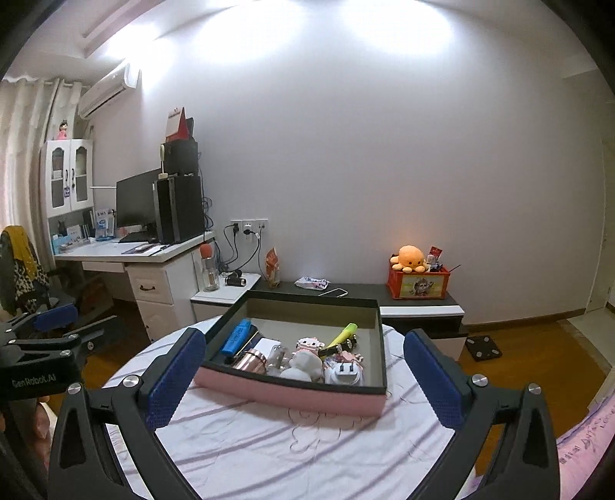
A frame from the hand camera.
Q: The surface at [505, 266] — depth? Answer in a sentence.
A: The range from the camera to the surface at [505, 266] is 49in.
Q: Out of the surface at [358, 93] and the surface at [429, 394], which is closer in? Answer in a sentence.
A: Weighing the surface at [358, 93] against the surface at [429, 394] for camera distance, the nearer is the surface at [429, 394].
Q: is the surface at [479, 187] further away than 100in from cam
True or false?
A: False
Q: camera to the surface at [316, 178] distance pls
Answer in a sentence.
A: The camera is separated from the surface at [316, 178] by 50in.
